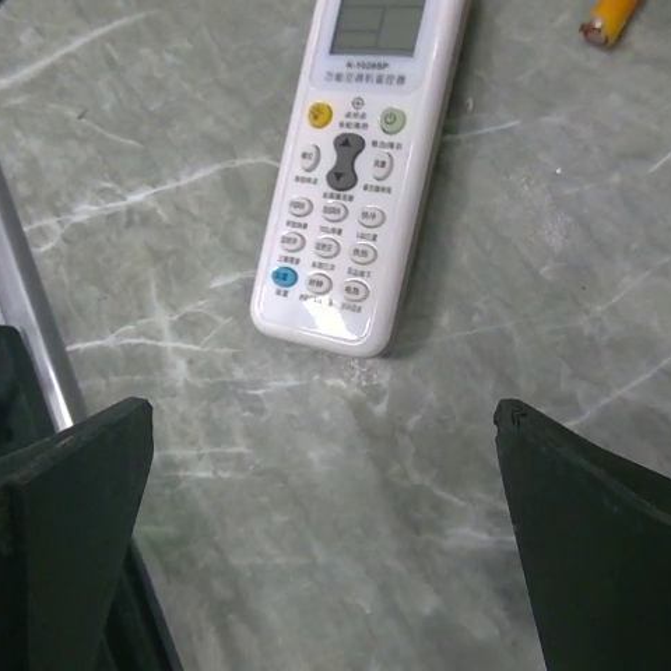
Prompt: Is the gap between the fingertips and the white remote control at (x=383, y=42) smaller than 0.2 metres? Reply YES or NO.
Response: YES

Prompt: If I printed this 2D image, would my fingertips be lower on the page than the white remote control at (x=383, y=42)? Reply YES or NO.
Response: YES

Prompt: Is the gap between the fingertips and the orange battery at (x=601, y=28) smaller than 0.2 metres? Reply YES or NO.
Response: YES

